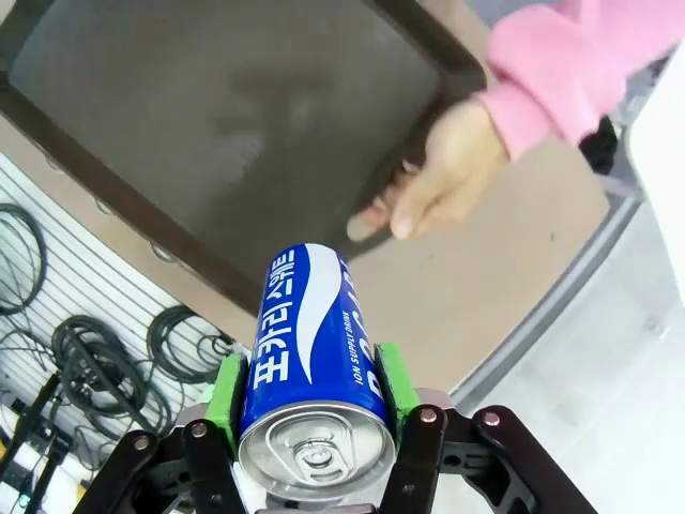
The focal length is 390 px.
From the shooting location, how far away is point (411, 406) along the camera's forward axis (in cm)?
10.7

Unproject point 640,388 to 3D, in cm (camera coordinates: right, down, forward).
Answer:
(114.0, 46.9, 112.4)

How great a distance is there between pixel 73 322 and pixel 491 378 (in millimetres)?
1858

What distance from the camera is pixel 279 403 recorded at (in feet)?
0.339

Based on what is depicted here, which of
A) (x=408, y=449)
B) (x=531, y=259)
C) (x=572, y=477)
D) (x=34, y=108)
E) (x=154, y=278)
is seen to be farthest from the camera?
(x=572, y=477)

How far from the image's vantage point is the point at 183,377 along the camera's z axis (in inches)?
28.14

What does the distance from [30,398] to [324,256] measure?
95.4 centimetres

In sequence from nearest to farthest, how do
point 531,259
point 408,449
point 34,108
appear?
point 408,449 → point 34,108 → point 531,259

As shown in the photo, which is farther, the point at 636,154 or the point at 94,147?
the point at 636,154

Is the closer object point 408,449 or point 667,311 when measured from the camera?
point 408,449

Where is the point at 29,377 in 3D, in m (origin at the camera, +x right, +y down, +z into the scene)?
(-0.727, 0.259, 0.664)

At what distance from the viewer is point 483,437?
90mm

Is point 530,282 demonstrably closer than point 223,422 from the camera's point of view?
No

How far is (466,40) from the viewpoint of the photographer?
0.474 meters

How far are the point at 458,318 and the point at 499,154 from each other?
0.402 m

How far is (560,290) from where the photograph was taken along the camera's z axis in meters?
1.820

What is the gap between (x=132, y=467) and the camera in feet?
0.261

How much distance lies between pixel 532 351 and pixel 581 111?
184.4 centimetres

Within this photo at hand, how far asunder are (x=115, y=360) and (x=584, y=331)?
6.071ft

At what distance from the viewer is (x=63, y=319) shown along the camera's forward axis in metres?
0.648

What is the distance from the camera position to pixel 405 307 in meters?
0.596

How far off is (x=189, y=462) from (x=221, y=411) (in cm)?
2.3

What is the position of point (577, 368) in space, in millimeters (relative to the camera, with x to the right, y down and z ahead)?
(1052, 463, 1485)
